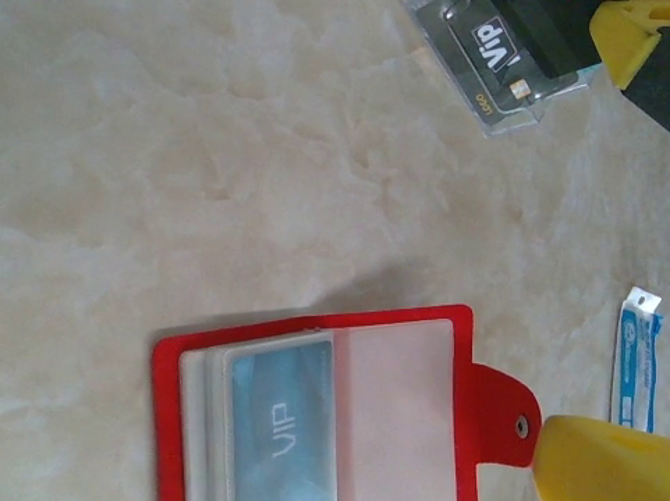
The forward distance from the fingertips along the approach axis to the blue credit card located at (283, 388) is 101 millimeters.
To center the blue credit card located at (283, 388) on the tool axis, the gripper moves 9 millimeters right and 77 millimeters down.
